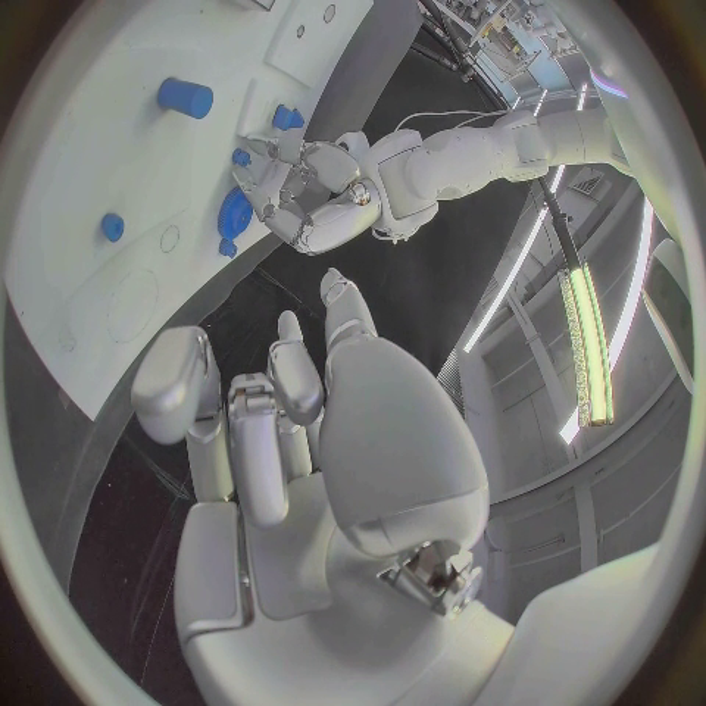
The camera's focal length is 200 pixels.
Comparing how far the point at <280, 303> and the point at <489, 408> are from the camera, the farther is the point at <489, 408>.
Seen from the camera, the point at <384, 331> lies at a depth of 110 centimeters.
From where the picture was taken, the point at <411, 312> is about 105 centimeters away.
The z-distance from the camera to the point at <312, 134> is 29 centimeters.
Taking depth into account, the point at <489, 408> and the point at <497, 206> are 183 centimeters apart.
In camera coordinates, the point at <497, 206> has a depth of 75 centimeters.
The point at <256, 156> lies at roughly 19 centimeters from the camera.
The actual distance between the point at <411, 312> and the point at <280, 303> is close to 68 centimeters.
